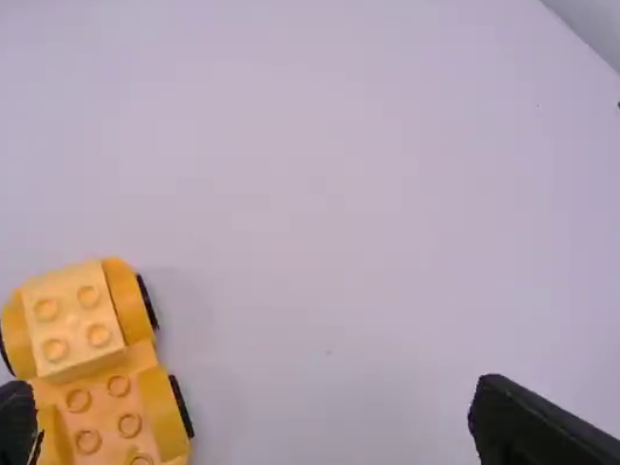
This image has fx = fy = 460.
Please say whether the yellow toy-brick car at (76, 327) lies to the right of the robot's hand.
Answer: nope
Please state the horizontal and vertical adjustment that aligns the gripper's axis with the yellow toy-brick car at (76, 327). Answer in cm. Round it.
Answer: Left by 7 centimetres / down by 3 centimetres.
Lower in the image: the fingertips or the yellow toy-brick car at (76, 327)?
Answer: The fingertips.
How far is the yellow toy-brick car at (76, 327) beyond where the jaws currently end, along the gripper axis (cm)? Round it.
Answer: Approx. 7 centimetres.
